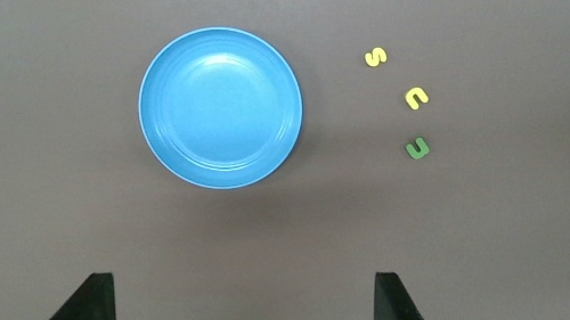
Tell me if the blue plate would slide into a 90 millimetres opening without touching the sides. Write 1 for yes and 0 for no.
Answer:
0
